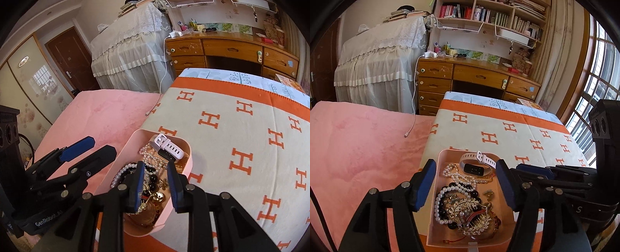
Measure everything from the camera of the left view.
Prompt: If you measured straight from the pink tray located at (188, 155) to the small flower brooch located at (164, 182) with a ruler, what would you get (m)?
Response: 0.069 m

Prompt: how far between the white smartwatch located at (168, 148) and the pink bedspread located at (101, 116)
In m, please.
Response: 0.664 m

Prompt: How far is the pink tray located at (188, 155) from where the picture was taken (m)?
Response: 0.184 m

